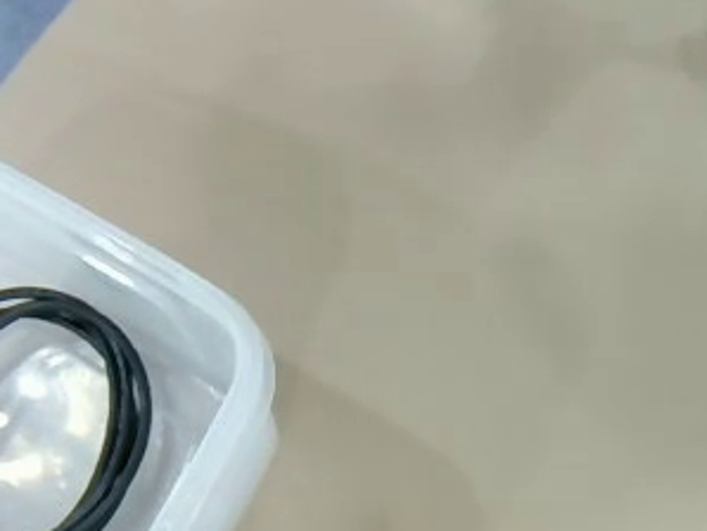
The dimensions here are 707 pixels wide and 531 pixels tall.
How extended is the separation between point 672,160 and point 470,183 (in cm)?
11.6

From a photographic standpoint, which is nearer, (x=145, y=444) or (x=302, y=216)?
(x=145, y=444)

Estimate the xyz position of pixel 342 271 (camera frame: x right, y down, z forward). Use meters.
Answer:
(-0.006, 0.003, 0.461)

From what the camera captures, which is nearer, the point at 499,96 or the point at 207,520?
the point at 207,520

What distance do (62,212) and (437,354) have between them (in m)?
0.196

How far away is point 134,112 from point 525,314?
278mm

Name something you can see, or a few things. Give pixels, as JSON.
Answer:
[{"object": "clear plastic bin", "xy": [243, 387]}]

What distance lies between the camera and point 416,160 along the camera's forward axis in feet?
1.588

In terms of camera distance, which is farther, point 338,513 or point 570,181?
point 570,181

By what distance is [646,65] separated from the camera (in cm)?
49.2

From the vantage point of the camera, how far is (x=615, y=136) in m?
0.472

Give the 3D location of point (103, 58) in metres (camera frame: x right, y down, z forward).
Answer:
(-0.171, -0.144, 0.560)

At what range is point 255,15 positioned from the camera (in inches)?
21.79

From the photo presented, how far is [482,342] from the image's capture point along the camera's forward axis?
1.414ft

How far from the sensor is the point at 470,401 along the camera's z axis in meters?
0.418

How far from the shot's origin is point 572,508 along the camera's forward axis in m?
0.387

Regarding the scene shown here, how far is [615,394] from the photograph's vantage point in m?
0.408

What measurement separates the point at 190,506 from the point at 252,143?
0.845 feet
